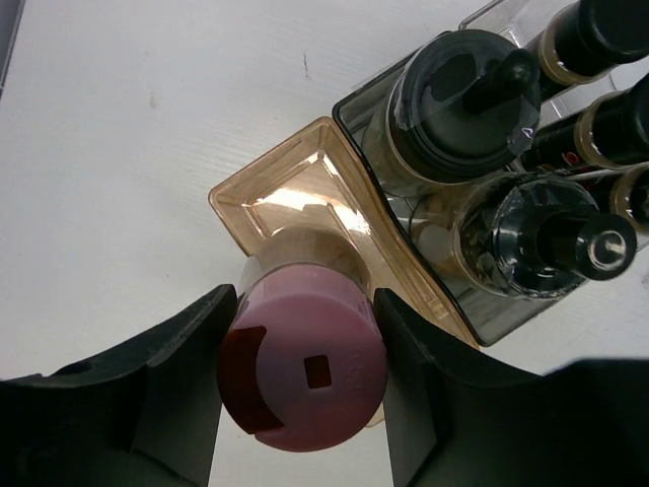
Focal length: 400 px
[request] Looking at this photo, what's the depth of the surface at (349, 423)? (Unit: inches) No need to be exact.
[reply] The surface at (349, 423) sits about 4 inches away.
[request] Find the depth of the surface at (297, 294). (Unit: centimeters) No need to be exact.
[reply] About 10 centimeters.
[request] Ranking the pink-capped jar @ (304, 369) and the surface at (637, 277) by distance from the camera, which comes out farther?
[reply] the surface at (637, 277)
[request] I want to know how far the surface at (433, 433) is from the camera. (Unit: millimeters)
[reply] The surface at (433, 433) sits about 70 millimeters away.
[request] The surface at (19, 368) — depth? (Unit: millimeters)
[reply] Its depth is about 281 millimeters.
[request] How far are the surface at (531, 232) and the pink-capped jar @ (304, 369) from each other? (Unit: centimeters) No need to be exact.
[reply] It's about 11 centimeters.
